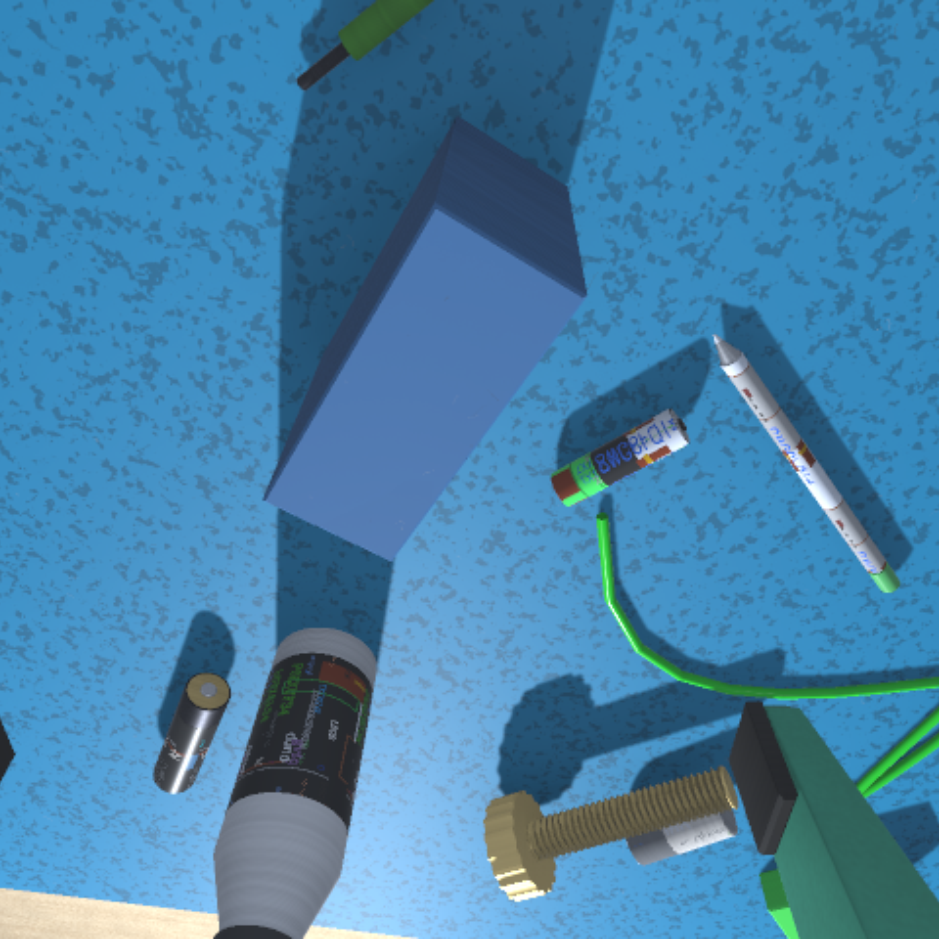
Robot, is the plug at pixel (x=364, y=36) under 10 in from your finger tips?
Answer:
Yes
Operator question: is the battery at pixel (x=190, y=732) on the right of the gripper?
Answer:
No
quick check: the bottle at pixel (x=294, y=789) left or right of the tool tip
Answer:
Looks like left.
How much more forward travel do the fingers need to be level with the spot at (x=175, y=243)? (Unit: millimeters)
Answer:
About 196 mm.
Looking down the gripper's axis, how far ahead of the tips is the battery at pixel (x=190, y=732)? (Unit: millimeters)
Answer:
182 mm from the fingertips.
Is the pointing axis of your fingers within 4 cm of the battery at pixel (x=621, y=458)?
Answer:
No
